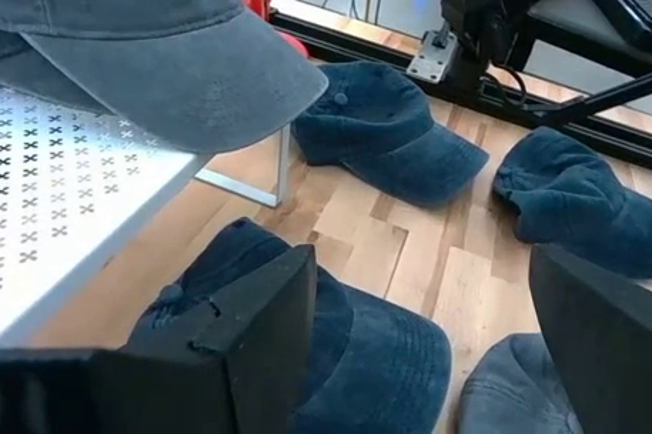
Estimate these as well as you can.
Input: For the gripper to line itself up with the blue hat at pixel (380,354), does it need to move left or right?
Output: left
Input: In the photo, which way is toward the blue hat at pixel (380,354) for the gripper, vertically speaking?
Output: down
